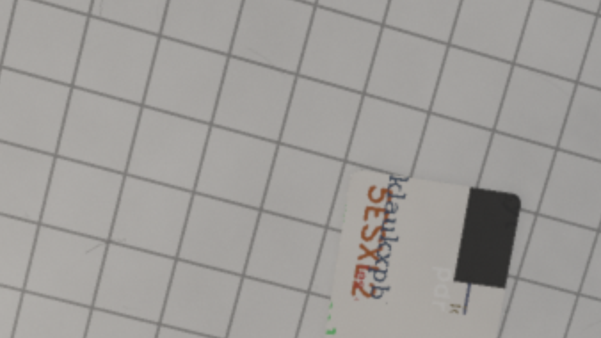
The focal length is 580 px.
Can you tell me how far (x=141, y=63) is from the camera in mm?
171

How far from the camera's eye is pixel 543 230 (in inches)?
7.25

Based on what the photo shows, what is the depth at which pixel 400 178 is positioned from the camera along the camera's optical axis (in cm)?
17.8

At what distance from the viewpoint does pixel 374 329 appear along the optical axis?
0.178 m

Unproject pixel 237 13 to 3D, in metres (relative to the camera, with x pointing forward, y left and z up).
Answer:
(0.174, 0.019, 0.045)

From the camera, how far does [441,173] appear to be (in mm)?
181

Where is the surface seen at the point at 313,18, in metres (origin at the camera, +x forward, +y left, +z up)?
(0.176, -0.004, 0.044)

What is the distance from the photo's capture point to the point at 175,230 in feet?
0.565

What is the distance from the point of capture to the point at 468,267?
0.181 meters

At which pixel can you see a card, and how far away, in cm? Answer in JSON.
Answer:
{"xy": [411, 308], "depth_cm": 17.9}

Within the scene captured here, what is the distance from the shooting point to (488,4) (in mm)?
182
